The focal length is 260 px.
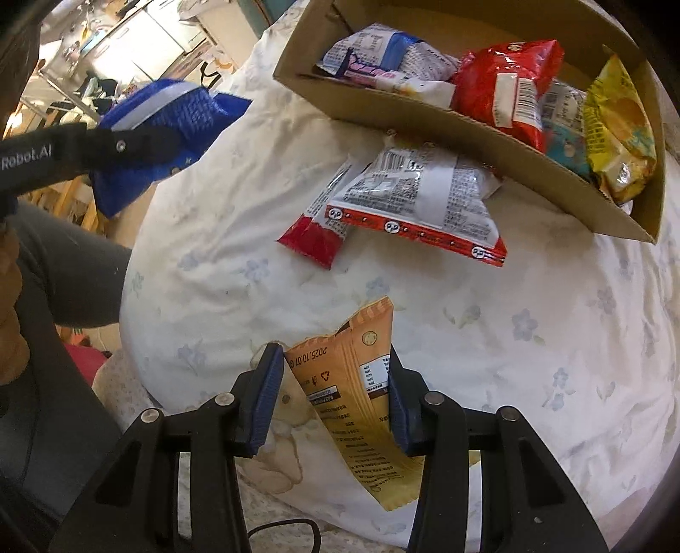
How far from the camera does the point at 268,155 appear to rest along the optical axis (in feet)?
0.722

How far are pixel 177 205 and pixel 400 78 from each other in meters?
0.243

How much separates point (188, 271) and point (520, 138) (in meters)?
0.268

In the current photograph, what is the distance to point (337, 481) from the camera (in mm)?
147

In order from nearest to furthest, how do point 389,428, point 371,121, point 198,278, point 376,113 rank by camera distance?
1. point 389,428
2. point 376,113
3. point 371,121
4. point 198,278

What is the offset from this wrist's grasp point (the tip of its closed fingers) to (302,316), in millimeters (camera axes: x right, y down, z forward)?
(-20, -13, 52)

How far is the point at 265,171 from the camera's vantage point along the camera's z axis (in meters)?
0.216

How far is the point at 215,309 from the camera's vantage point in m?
0.198

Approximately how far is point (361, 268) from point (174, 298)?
0.170 m

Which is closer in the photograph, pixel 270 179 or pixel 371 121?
pixel 371 121

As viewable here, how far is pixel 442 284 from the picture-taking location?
0.542 ft

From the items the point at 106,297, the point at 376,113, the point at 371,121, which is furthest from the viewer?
the point at 106,297

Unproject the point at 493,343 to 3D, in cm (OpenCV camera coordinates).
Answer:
(10.9, 4.0, 14.7)

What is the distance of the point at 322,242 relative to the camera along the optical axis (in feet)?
0.588

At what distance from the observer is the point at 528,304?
0.145 meters

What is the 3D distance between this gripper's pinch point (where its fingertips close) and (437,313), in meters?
0.079

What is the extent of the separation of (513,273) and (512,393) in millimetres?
84

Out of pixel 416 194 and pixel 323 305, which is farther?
pixel 323 305

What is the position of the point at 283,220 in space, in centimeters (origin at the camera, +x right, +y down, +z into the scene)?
(-3.7, -4.9, 20.1)

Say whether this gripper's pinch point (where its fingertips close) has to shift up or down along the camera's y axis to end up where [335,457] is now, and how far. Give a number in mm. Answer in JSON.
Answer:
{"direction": "down", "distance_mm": 83}

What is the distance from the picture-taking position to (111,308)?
251mm

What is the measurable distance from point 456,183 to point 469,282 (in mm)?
76

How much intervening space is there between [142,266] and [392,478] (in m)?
0.294

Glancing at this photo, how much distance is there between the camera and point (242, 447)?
6.1 cm

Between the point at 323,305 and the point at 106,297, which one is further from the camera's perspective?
the point at 106,297

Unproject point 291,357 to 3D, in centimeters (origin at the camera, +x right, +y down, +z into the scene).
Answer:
(-1.7, 3.4, 11.7)

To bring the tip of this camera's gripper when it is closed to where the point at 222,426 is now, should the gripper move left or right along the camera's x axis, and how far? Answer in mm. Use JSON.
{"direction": "left", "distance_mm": 32}
